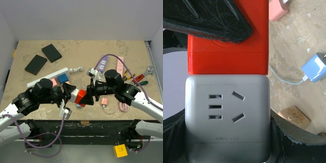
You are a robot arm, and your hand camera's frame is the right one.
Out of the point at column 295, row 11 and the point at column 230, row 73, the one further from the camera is the point at column 295, row 11.
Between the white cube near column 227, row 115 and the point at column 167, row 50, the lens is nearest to the white cube near column 227, row 115.
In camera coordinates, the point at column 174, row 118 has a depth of 4 inches.
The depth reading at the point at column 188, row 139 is 3 inches.
